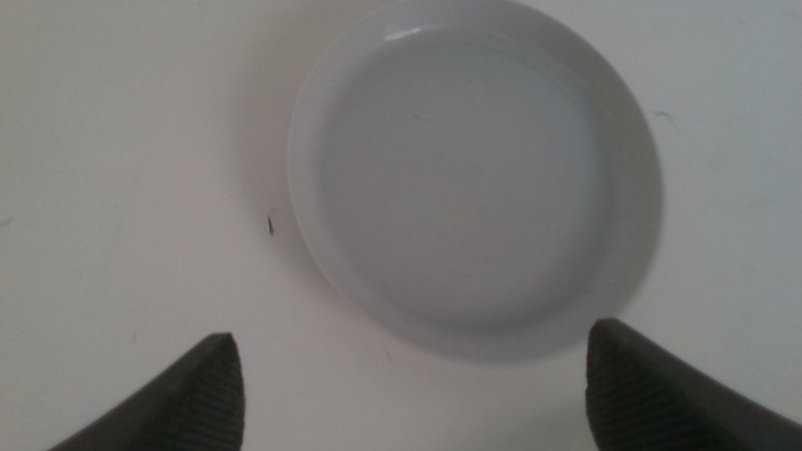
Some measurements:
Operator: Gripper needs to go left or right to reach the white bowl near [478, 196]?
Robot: right
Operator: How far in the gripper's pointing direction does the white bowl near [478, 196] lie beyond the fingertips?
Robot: about 169 mm
